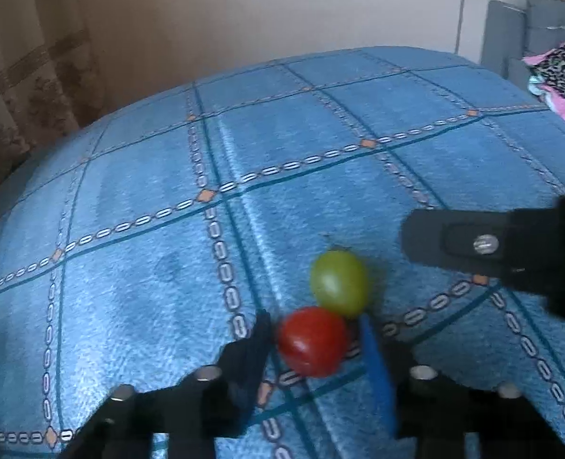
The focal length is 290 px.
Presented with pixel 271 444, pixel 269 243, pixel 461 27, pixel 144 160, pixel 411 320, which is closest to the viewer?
pixel 271 444

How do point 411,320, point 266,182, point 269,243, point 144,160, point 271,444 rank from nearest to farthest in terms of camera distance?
point 271,444 < point 411,320 < point 269,243 < point 266,182 < point 144,160

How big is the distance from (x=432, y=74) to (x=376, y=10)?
884 millimetres

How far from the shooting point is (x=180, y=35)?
30.61 inches

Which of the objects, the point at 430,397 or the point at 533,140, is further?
the point at 533,140

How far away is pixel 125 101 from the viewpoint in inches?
33.95

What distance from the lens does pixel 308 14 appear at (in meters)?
0.838

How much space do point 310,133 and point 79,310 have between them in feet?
0.687

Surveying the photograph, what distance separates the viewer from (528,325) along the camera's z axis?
0.341 ft

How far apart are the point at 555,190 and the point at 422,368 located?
8.07 inches

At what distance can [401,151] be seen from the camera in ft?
0.662

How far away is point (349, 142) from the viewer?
0.706 feet

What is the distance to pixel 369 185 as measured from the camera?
0.182m

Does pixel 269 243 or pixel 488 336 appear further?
pixel 269 243

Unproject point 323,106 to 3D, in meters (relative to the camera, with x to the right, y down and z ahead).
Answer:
(0.037, -0.117, 0.258)

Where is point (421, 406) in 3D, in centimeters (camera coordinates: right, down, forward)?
(3.5, 4.6, 6.0)

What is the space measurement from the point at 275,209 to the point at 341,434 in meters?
0.128

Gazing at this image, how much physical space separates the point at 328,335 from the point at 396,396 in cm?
4.1

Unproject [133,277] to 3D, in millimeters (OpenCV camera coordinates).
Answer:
(-88, 26, 154)

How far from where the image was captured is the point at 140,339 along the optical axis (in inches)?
5.05

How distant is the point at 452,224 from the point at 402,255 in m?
0.072

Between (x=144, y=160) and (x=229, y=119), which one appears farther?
(x=229, y=119)

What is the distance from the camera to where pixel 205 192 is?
0.639ft
